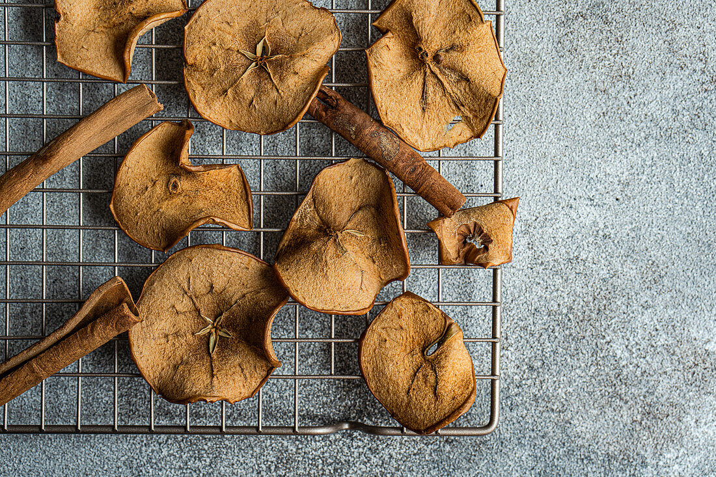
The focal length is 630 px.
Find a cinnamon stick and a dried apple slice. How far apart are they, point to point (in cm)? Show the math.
Cinnamon stick: pixel (386, 149), depth ≈ 25.1 cm
Dried apple slice: pixel (207, 325), depth ≈ 25.6 cm
Offset across the image ≈ 10.1 cm
Depth offset = 25.6 - 25.1 = 0.5 cm
Distance = sqrt(offset across the image^2 + depth offset^2) = sqrt(10.1^2 + 0.5^2) = 10.1 cm
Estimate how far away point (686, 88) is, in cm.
27.5
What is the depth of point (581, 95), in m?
0.275
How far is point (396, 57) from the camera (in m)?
0.254
